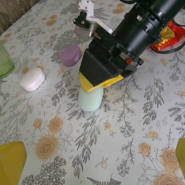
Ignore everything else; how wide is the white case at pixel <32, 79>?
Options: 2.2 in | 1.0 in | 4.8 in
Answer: 2.2 in
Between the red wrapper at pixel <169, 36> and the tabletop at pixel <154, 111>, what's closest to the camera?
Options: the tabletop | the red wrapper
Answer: the tabletop
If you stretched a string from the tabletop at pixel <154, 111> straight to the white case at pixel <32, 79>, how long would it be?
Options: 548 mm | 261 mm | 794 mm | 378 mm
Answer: 261 mm
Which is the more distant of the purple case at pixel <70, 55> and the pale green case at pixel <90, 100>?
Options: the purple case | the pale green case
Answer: the purple case
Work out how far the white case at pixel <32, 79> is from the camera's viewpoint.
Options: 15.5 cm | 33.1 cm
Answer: 33.1 cm
